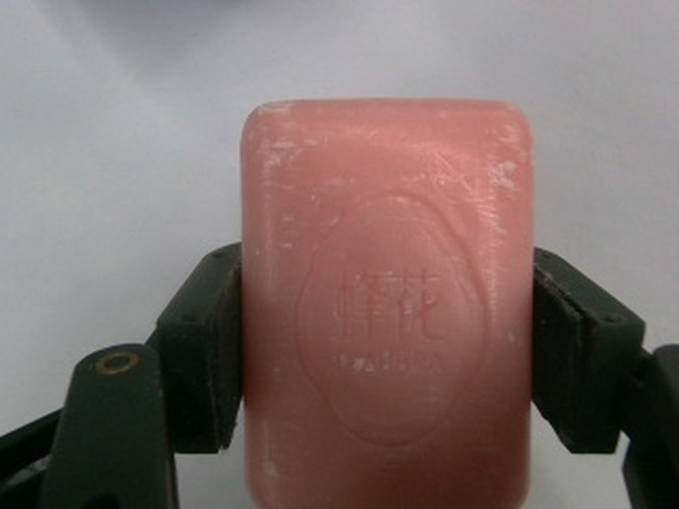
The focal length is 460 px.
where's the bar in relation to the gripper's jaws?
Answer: the bar is between the two jaws.
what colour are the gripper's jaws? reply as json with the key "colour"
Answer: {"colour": "black"}
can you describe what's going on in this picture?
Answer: a gripper is holding a pink bar of soap between its two dark jaws. the bar has an oval outline with characters pressed into it and some pale scuffs on its surface. behind it is a plain, pale grey-white surface.
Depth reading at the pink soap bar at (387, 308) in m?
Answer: Maybe 0.077 m.
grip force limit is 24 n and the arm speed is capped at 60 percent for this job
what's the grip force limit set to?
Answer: 24 n
